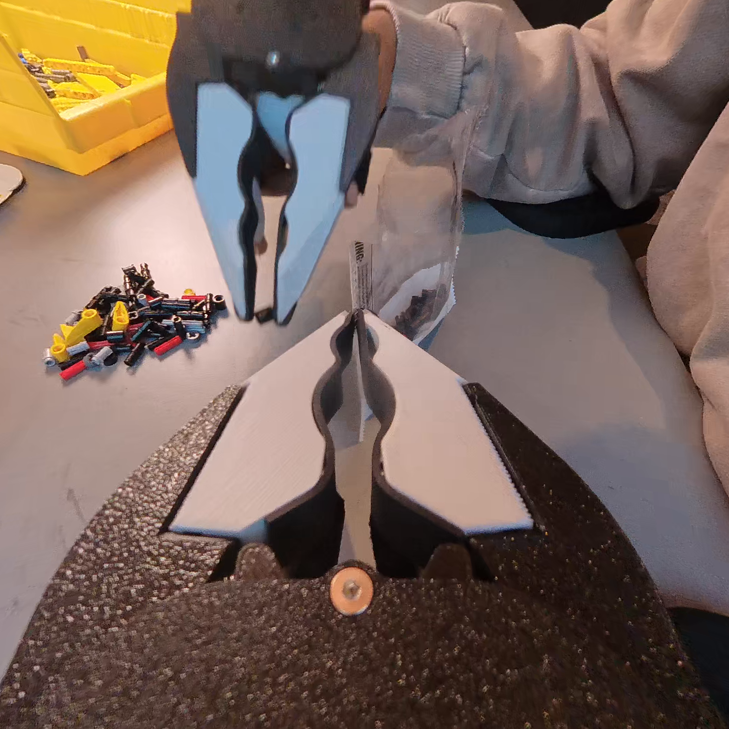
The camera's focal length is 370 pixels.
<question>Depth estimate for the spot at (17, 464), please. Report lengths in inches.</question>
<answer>Somewhere near 6.9in.</answer>
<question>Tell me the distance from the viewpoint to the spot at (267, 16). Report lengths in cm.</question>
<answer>About 15.3cm from the camera.</answer>
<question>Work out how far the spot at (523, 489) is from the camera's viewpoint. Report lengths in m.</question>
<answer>The depth is 0.071m.</answer>
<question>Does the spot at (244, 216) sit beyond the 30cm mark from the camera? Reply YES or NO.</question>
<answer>NO</answer>
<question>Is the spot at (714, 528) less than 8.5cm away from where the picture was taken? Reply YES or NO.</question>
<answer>NO</answer>
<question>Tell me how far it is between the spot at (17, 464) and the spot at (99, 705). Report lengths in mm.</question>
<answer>About 190mm, straight-line.</answer>
